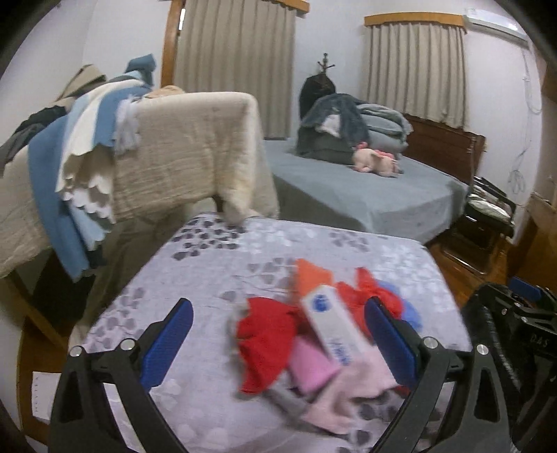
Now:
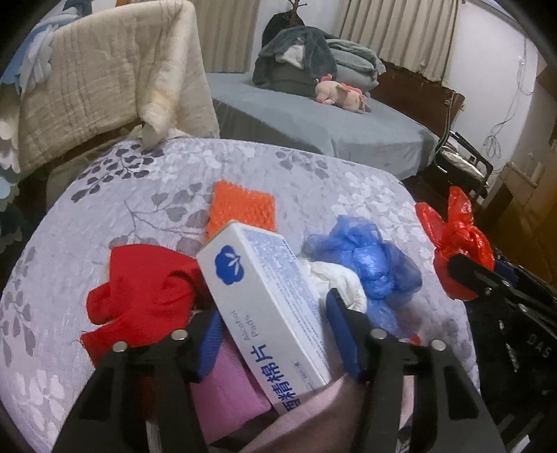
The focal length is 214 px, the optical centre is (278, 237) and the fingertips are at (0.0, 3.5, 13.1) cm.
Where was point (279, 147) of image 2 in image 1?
[331, 228]
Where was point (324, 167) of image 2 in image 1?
[365, 242]
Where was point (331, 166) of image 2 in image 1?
[370, 241]
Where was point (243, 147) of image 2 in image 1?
[306, 229]
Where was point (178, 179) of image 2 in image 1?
[264, 253]
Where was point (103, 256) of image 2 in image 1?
[218, 303]
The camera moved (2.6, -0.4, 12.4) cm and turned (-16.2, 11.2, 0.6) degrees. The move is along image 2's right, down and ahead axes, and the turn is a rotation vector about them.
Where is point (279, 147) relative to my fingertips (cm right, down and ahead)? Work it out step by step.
Match in image 1: (331, 228)
Lens distortion: too large to triangulate
Depth by eye ≈ 32.9 cm
Right of the camera ≈ 0.1 cm
Down from the camera ≈ -14.7 cm
From the fingertips = (right, down, depth) - fingertips = (0.1, -14.7, 32.9) - (0.0, 3.5, 13.1) = (0.1, -18.2, 19.8) cm
If I closed now, would that point be between the fingertips? no
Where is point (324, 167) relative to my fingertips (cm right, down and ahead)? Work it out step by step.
Match in image 1: (365, 242)
Lens distortion: too large to triangulate
Depth by eye ≈ 32.0 cm
Right of the camera ≈ 7.3 cm
Down from the camera ≈ -11.2 cm
From the fingertips = (right, down, depth) - fingertips = (7.3, -11.2, 32.0) - (0.0, 3.5, 13.1) = (7.3, -14.7, 18.9) cm
If I closed now, would that point be between the fingertips? no
